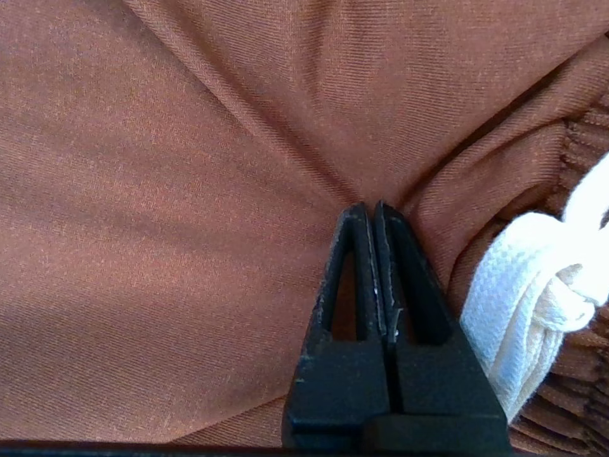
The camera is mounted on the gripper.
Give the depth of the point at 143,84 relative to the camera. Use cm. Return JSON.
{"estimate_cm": 12.2}
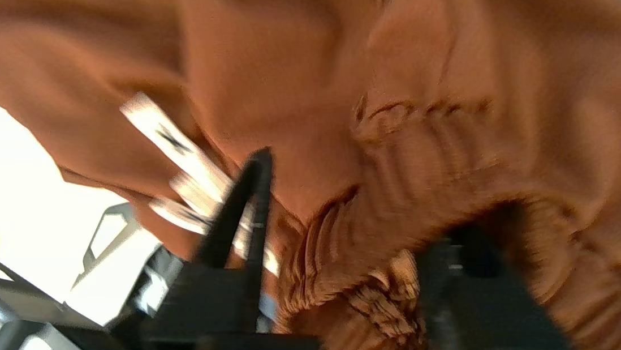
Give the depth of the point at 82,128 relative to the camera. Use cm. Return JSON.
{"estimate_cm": 17.5}
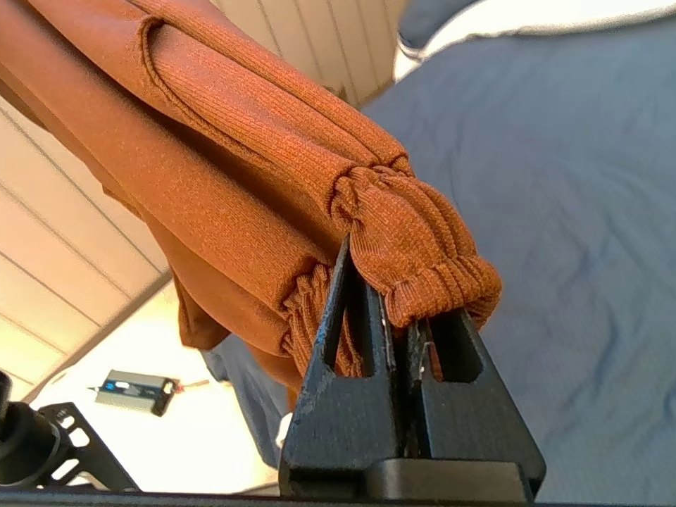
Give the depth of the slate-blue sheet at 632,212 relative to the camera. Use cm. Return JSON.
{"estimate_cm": 55.9}
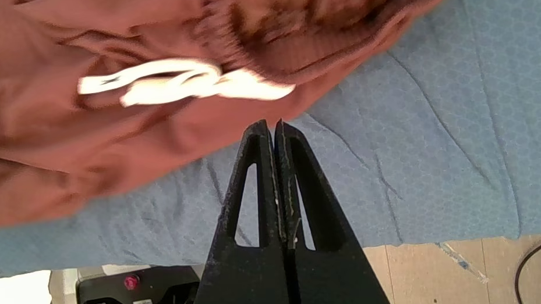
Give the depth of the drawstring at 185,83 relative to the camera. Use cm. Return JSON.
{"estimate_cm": 25.5}
